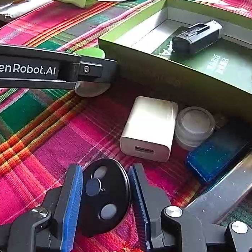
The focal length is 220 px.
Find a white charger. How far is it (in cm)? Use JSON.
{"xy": [149, 127], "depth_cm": 13.8}
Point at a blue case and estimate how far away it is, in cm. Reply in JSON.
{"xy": [219, 156], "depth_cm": 12.4}
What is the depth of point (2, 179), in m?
0.149
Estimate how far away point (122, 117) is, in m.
0.173
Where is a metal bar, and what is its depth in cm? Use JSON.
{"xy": [229, 194], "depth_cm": 10.8}
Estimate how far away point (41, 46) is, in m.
0.277
